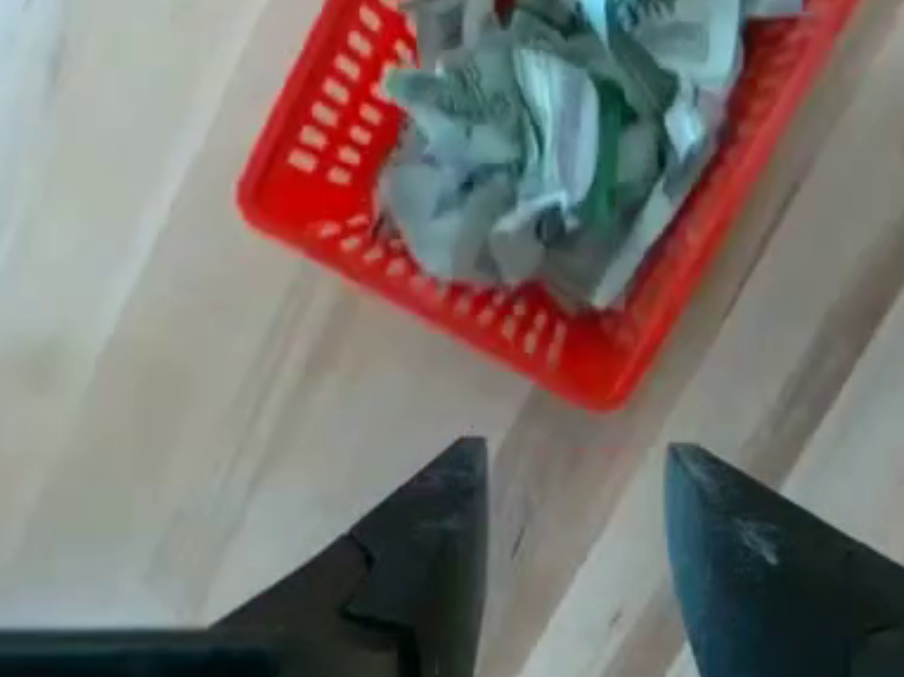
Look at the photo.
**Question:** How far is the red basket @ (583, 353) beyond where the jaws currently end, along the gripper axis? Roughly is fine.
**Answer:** 10cm along the approach axis.

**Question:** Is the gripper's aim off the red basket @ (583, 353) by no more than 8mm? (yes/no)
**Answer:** no

